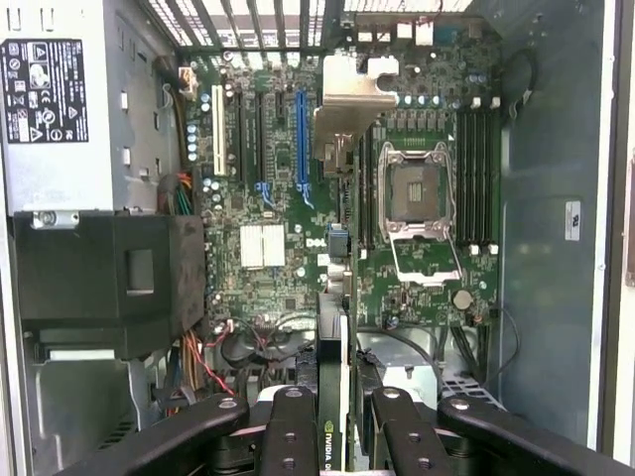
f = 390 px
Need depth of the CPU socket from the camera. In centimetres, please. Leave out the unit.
40.3
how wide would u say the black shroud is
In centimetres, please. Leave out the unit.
9.4
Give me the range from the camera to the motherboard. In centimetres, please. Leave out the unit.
39.7
